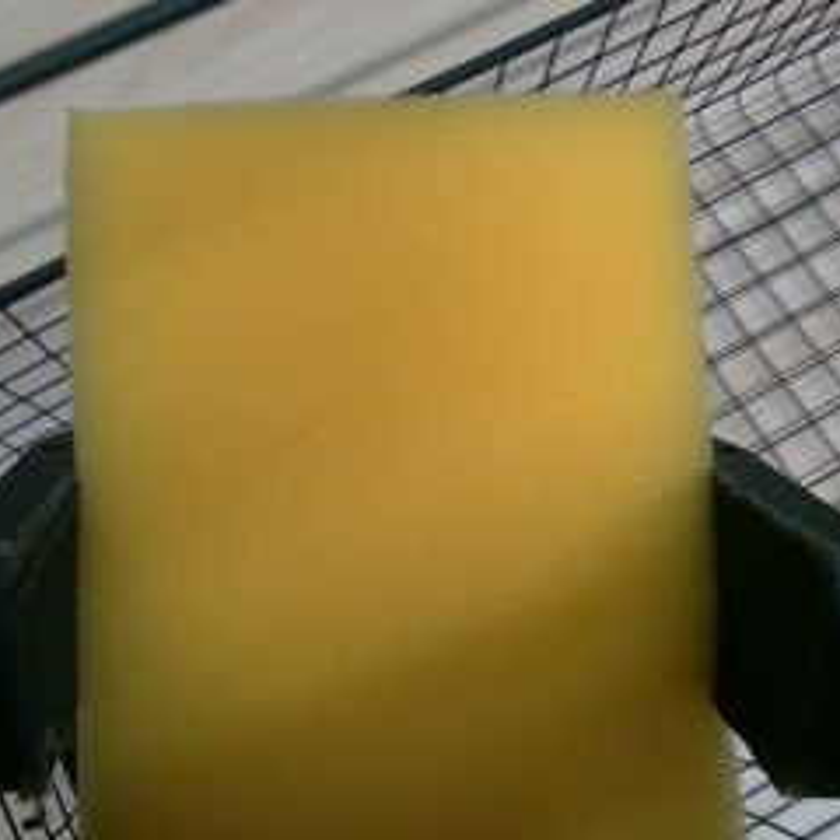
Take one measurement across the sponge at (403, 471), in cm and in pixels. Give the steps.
Actual size ≈ 6.2 cm
Opposite edges: (77, 478), (707, 465)
Apparent size = √((707 - 77)² + (478 - 465)²) = 630 px
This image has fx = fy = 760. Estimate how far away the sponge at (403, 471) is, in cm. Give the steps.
Depth = focal length · actual size / apparent size = 760 · 6.2 / 630 = 7.5 cm
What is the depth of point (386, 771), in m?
0.070
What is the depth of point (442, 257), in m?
0.072
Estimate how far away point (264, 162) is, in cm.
7.3
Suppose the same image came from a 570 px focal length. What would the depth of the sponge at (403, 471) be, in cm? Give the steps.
Depth = focal length · actual size / apparent size = 570 · 6.2 / 630 = 5.6 cm
